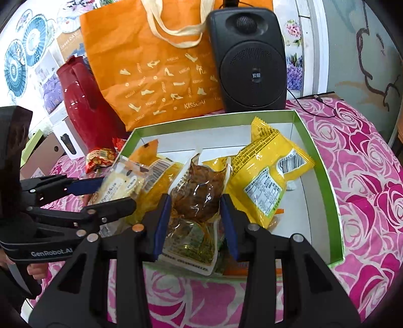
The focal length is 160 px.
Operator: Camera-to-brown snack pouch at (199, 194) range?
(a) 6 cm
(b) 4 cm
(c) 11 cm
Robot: c
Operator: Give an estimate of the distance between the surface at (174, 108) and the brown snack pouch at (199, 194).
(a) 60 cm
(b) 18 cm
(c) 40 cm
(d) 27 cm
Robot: d
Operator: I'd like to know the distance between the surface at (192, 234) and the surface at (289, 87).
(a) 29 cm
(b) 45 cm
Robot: b
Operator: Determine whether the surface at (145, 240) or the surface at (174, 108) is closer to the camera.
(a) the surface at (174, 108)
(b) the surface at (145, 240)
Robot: b
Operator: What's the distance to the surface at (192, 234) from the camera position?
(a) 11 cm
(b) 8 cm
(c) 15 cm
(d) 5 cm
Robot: a
